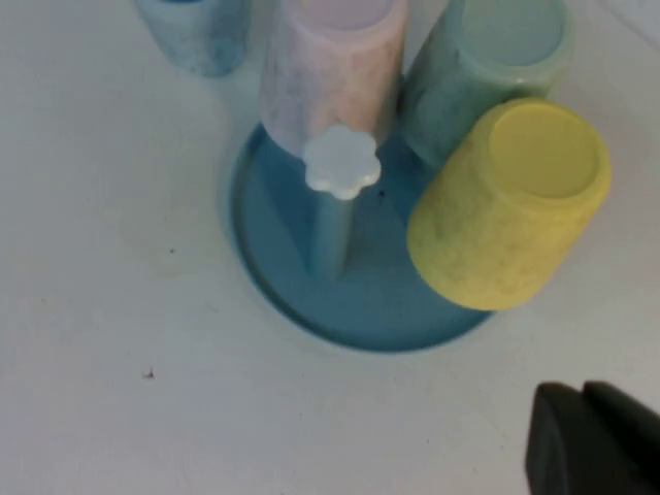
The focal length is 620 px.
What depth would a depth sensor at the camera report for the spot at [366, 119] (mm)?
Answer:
Looks like 328mm.
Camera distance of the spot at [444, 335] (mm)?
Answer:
I'd estimate 383mm.
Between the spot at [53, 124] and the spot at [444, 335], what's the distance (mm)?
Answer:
That's roughly 292mm.
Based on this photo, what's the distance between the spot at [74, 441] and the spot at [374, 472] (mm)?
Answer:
170mm
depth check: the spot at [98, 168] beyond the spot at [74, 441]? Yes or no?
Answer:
Yes.
